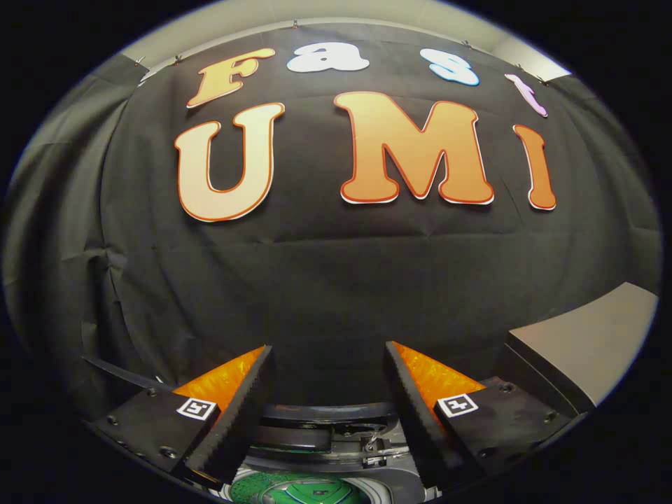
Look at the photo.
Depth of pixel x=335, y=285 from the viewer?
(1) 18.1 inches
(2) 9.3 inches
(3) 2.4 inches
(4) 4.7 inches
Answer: (1)
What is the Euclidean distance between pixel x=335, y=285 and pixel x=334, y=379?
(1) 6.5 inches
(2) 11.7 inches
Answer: (2)
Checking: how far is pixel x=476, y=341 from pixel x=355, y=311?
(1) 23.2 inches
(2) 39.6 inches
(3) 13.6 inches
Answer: (3)
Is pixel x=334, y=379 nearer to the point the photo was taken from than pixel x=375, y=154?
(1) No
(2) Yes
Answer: (1)
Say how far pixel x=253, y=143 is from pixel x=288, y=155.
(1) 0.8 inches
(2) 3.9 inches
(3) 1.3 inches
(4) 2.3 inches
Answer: (2)
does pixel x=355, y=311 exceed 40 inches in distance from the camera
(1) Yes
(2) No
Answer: (2)
